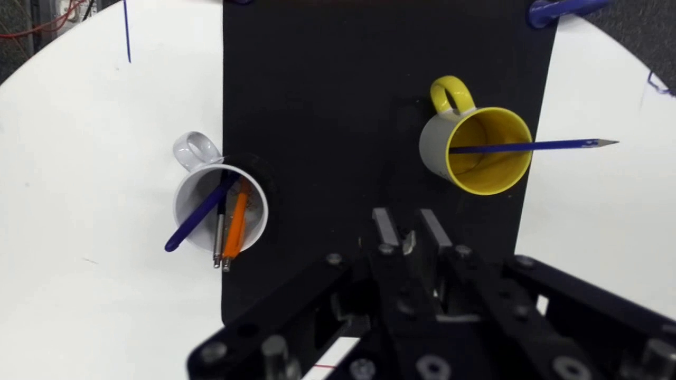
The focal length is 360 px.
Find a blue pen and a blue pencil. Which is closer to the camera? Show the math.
Blue pen: at (214, 197), depth ≈ 36.3 cm
Blue pencil: at (592, 143), depth ≈ 29.4 cm
Comparison: 29.4 < 36.3
Closer: blue pencil
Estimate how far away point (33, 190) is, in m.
0.429
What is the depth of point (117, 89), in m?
0.408
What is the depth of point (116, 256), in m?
0.450
